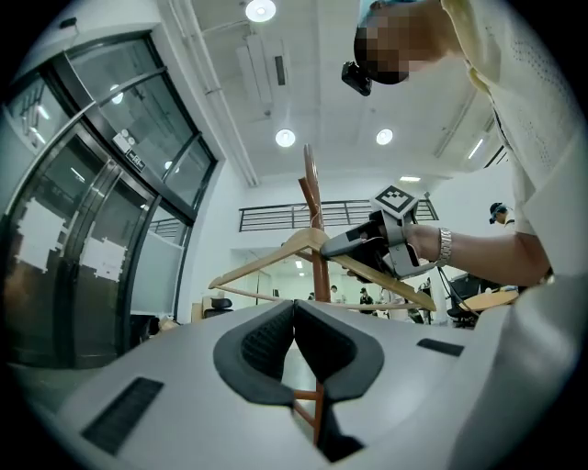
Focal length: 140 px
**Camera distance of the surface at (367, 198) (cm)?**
424.2 centimeters.

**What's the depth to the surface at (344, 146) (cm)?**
432.9 centimeters.

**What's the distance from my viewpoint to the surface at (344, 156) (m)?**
4.684 meters.

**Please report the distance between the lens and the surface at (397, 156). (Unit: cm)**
435.2 centimeters.

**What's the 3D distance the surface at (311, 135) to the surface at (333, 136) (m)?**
0.723 meters.

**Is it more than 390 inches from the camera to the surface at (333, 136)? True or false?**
False.

